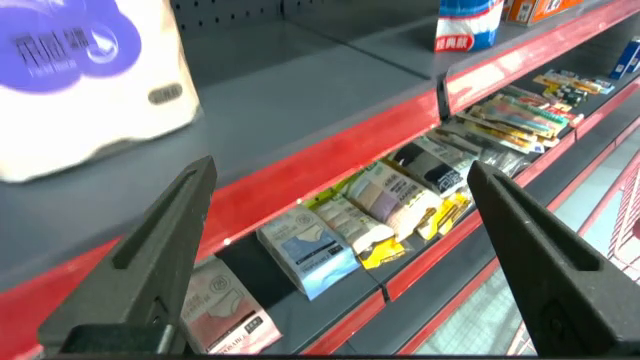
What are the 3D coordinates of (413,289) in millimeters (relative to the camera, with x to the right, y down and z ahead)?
(305, 331, 1048)

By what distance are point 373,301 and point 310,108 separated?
1.507 ft

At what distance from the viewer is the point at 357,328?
0.631 metres

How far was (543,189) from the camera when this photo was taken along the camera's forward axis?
53.56 inches

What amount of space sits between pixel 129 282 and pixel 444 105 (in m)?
0.358

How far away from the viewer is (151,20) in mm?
229

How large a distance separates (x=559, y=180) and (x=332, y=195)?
1.143m

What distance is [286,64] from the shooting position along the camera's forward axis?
393 mm

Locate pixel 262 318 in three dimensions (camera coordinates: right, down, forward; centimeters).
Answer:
(-9.2, 22.5, 55.7)

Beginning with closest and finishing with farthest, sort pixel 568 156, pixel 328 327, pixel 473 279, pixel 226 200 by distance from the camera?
1. pixel 226 200
2. pixel 328 327
3. pixel 473 279
4. pixel 568 156

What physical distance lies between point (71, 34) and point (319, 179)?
0.646 feet

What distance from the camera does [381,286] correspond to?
64.7 centimetres

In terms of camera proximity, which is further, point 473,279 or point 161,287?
point 473,279

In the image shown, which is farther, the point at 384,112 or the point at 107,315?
the point at 384,112

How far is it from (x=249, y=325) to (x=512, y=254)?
52.6 centimetres

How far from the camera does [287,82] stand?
35.6 cm

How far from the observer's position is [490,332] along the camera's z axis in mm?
1093

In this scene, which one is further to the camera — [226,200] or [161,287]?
[226,200]

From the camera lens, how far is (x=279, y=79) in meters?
0.361

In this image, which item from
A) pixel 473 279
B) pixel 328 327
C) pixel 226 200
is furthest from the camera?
pixel 473 279

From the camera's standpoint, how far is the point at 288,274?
65.4cm

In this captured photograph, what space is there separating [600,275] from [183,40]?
1.707 ft

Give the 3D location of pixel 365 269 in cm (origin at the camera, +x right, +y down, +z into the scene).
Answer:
(9.7, 17.0, 66.8)
